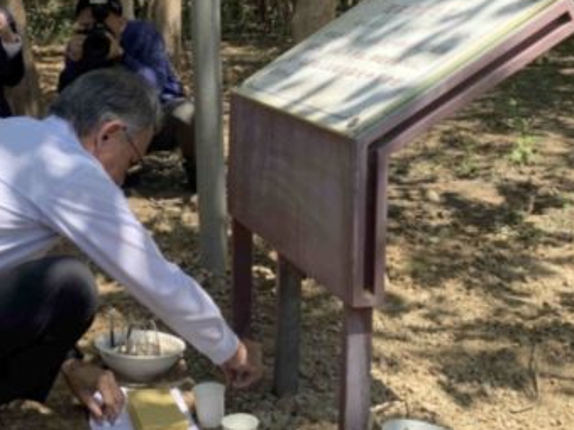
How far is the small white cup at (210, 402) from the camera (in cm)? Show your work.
Edges: (209, 381), (209, 429)
True size ≈ 12.1 cm
Size in pixels = 429 − 381 = 48 px
Focal length ≈ 1070 px
Distance from the camera = focal length × true size ÷ size in pixels = 1070 × 12.1 ÷ 48 = 269.7 cm
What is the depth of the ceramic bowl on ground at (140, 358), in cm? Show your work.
Edges: (94, 348), (186, 348)
True size ≈ 24.8 cm
Size in pixels = 186 − 94 = 92 px
Distance from the camera = focal length × true size ÷ size in pixels = 1070 × 24.8 ÷ 92 = 288.4 cm
